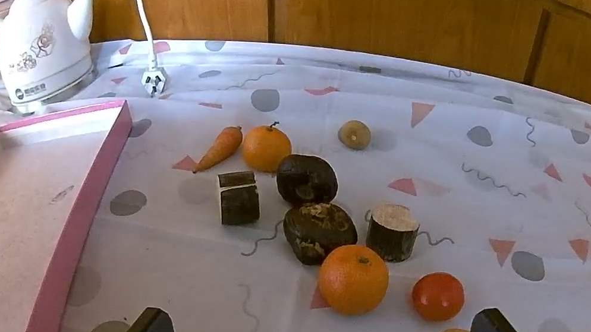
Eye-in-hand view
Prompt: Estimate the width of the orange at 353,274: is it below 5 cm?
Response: yes

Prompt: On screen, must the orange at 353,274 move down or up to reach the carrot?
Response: up

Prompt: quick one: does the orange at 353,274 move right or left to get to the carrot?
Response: left

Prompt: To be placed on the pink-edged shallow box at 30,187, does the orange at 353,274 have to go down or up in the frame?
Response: up

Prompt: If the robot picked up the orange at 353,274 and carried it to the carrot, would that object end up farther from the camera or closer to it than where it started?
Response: farther

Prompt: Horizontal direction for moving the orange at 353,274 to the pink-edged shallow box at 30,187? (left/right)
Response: left

